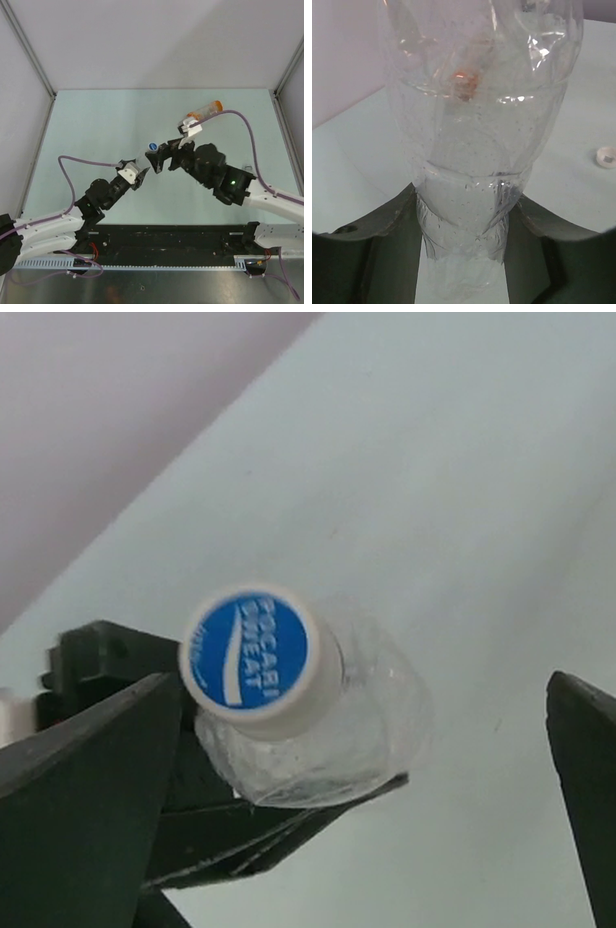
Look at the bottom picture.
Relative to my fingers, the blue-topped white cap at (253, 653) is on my left.
